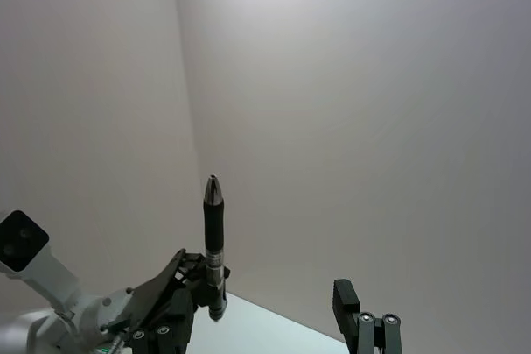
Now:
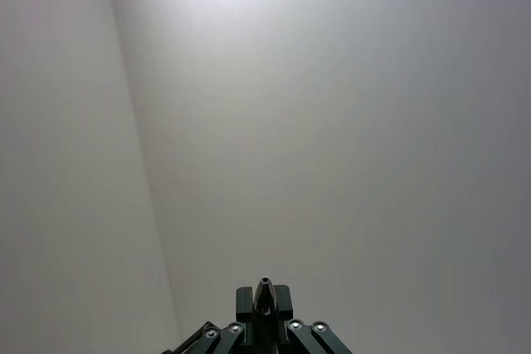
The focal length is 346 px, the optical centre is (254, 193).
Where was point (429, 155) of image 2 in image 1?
[452, 113]
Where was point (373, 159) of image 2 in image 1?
[398, 115]
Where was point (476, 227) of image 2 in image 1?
[490, 186]
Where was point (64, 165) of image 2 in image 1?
[117, 107]
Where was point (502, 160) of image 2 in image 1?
[525, 120]
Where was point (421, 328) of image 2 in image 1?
[426, 279]
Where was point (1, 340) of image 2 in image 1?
[63, 251]
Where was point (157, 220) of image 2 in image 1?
[198, 166]
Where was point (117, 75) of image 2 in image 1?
[168, 25]
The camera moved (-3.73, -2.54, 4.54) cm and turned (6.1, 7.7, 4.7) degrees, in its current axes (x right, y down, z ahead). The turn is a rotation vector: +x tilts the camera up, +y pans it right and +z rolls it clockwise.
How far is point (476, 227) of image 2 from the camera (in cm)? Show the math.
Match in image 1: (490, 186)
Lens distortion: small
Corrected for the turn = (490, 186) rotated by (-6.1, -7.7, -4.7) degrees = (428, 206)
Shift in x = 428 − 476 = -48 px
Pixels from centre = 428 − 254 = 174 px
Depth = (focal length × move right − pixels from centre × move ahead) / shift = (346 × (-3.73) − 174 × 4.54) / (-48) = (-1290.58 − 789.96) / (-48) = -2080.54 / (-48) = 43.3 cm
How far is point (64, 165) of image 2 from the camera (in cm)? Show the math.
Match in image 1: (117, 107)
Lens distortion: small
Corrected for the turn = (117, 107) rotated by (-6.1, -7.7, -4.7) degrees = (58, 155)
Shift in y = 155 − 165 = -10 px
Pixels from centre = 155 − 193 = -38 px
Depth = (focal length × move down − pixels from centre × move ahead) / shift = (346 × (-2.54) − (-38) × 4.54) / (-10) = (-878.84 − (-172.52)) / (-10) = -706.32 / (-10) = 70.6 cm
